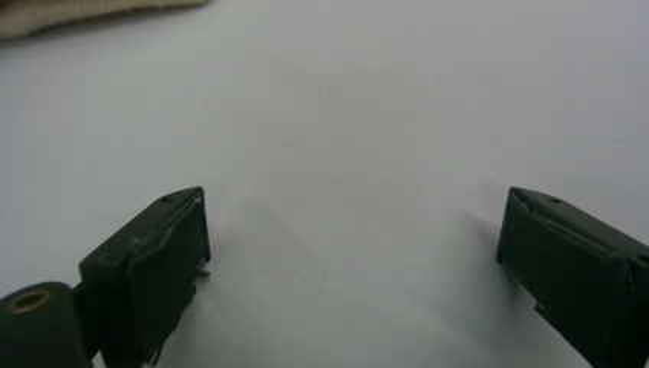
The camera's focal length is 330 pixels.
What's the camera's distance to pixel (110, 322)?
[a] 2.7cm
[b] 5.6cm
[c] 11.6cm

[b]

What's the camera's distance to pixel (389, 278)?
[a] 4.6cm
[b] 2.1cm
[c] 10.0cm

[c]

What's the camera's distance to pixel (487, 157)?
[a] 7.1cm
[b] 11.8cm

[b]

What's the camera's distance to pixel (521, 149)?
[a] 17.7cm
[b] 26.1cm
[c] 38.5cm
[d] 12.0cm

[d]

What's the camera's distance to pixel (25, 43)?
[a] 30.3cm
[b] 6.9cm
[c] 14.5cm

[c]

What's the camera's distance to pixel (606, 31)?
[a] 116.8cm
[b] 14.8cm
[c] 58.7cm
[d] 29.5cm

[b]

